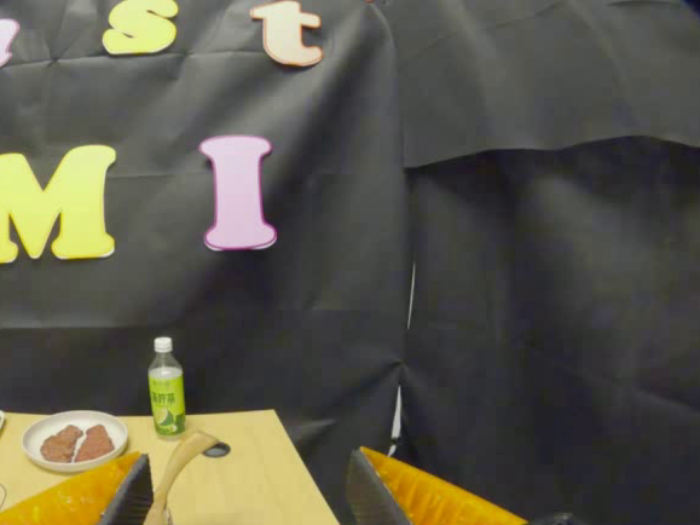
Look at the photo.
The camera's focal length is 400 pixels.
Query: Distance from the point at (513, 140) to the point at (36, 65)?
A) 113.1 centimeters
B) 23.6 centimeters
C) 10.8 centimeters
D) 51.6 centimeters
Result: A
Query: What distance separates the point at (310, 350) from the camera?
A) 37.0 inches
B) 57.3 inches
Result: A
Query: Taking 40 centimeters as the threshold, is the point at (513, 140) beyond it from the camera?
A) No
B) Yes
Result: B
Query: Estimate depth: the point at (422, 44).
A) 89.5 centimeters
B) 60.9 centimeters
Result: A
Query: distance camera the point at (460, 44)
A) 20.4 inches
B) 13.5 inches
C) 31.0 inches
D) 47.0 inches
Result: C
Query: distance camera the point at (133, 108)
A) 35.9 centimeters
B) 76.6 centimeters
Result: B
